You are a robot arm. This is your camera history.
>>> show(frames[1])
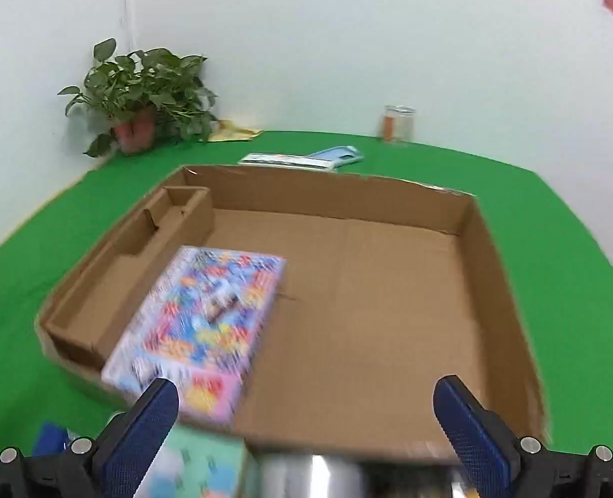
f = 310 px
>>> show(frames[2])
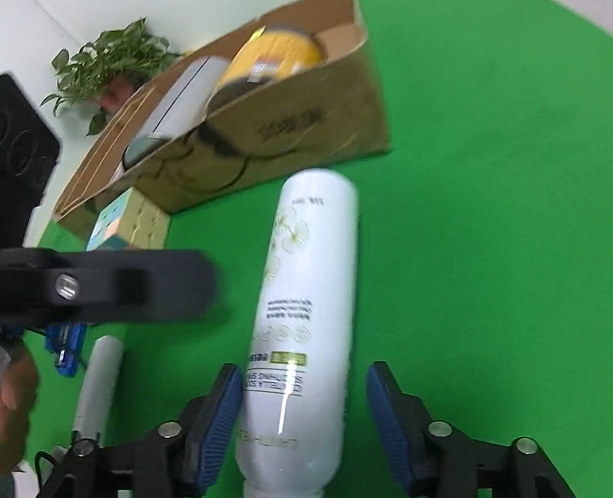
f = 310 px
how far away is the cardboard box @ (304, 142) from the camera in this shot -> 214 mm
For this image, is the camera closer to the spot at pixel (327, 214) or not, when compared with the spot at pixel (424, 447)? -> No
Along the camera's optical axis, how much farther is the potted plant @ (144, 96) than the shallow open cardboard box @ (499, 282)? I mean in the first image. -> 384 mm
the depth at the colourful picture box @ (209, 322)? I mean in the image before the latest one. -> 262 mm
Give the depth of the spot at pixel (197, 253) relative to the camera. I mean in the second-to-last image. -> 339 mm
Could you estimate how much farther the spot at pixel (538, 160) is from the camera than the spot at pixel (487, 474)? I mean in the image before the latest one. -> 653 mm
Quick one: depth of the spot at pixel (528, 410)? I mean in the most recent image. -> 98 mm
